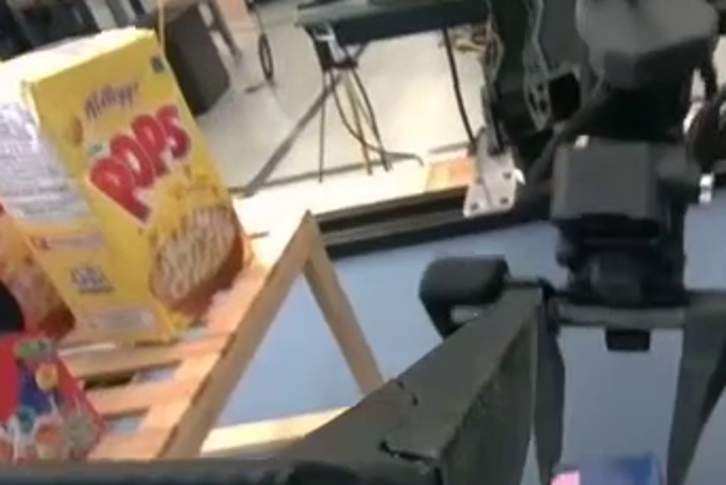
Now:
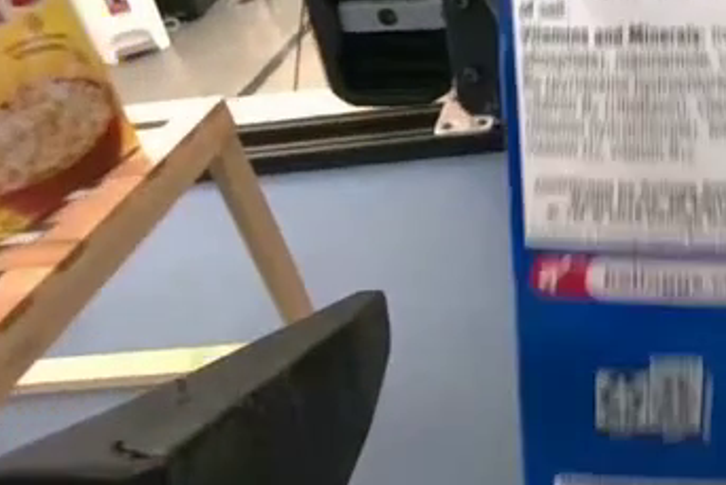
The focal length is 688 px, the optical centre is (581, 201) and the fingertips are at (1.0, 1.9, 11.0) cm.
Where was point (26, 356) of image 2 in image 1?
[207, 424]
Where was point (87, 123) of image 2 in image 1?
[222, 240]
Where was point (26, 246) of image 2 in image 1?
[193, 340]
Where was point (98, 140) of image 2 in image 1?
[229, 252]
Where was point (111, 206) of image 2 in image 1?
[247, 304]
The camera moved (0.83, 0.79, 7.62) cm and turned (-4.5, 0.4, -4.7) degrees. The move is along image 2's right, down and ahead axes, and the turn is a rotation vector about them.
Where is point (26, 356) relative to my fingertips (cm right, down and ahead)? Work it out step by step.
Match in image 1: (207, 424)
Lens distortion: small
Without the rotation = (207, 424) rotated by (4.5, -0.4, 4.7) degrees = (194, 336)
Disparity in x = 194 − 26 = 168 px
Pixels from centre = 194 − 581 = -387 px
Depth = (focal length × move right − pixels from centre × move ahead) ÷ disparity = (688 × 0.83 − (-387) × 7.62) ÷ 168 = (571.04 − (-2948.94)) ÷ 168 = 3519.98 ÷ 168 = 21.0 cm
Right of the camera ≈ -17.2 cm
Down from the camera ≈ 4.8 cm
Offset = (right, down, depth) − fingertips = (-17.2, 4.8, 21.0) − (1.0, 1.9, 11.0) = (-18.2, 2.9, 10.0) cm
Between the fingers? no
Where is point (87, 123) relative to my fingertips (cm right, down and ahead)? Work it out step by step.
Match in image 1: (222, 240)
Lens distortion: small
Without the rotation = (222, 240) rotated by (4.5, -0.4, 4.7) degrees = (216, 156)
Disparity in x = 216 − 87 = 129 px
Pixels from centre = 216 − 581 = -365 px
Depth = (focal length × move right − pixels from centre × move ahead) ÷ disparity = (688 × 0.83 − (-365) × 7.62) ÷ 129 = (571.04 − (-2781.3)) ÷ 129 = 3352.34 ÷ 129 = 26.0 cm
Right of the camera ≈ -18.9 cm
Down from the camera ≈ -3.0 cm
Offset = (right, down, depth) − fingertips = (-18.9, -3.0, 26.0) − (1.0, 1.9, 11.0) = (-19.9, -4.9, 15.0) cm
Between the fingers? no
